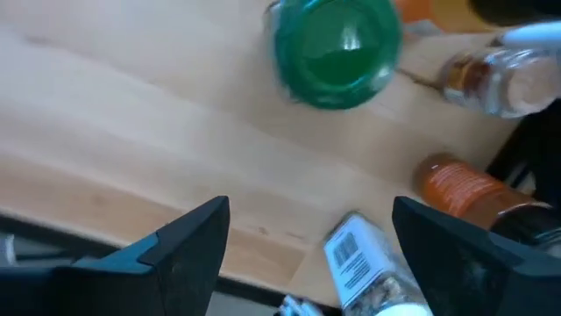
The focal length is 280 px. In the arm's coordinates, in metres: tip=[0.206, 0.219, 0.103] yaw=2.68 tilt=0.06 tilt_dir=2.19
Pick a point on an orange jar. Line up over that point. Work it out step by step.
Orange jar: pixel (457, 189)
Going straight down, the gripper lands at: (292, 126)
Offset right in the picture: about 0.110 m
Offset up in the picture: about -0.032 m
Picture right, in the arm's axes = (cos(yaw), sin(yaw)) = (cos(2.68), sin(2.68)) = (-0.895, 0.445)
Picture up, in the arm's axes = (-sin(yaw), cos(yaw)) = (-0.445, -0.895)
Move = offset right * picture right + offset up * picture up = 0.110 * (-0.895, 0.445) + (-0.032) * (-0.445, -0.895) = (-0.084, 0.078) m
Target = tip + move = (0.206, 0.219) + (-0.084, 0.078) = (0.122, 0.297) m
Length of the move = sqrt((-0.084)^2 + 0.078^2) = 0.115 m
Lined up before moving (within 0.02 m)? 0.115 >= 0.02, so no
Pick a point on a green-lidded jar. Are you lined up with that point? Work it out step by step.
Green-lidded jar: pixel (336, 46)
Going straight down, the gripper lands at: (292, 126)
Offset right in the picture: about 0.008 m
Offset up in the picture: about 0.058 m
Picture right, in the arm's axes = (cos(yaw), sin(yaw)) = (cos(2.68), sin(2.68)) = (-0.895, 0.445)
Picture up, in the arm's axes = (-sin(yaw), cos(yaw)) = (-0.445, -0.895)
Move = offset right * picture right + offset up * picture up = 0.008 * (-0.895, 0.445) + 0.058 * (-0.445, -0.895) = (-0.033, -0.048) m
Target = tip + move = (0.206, 0.219) + (-0.033, -0.048) = (0.173, 0.171) m
Length of the move = sqrt((-0.033)^2 + (-0.048)^2) = 0.058 m
Lined up (within 0.02 m)? 0.058 >= 0.02, so no
